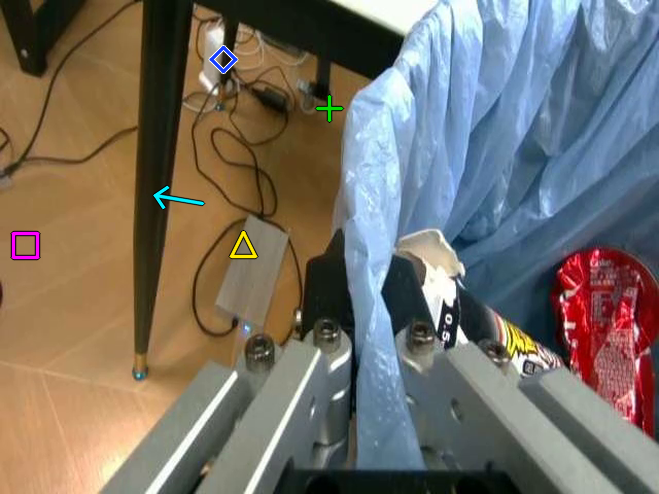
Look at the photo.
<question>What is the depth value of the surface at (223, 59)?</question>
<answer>105.9 cm</answer>
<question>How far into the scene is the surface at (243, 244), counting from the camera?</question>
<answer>94.5 cm</answer>
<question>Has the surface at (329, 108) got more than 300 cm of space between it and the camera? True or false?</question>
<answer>false</answer>
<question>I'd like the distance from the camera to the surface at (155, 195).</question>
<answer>44.5 cm</answer>
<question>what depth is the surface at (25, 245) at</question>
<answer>78.8 cm</answer>
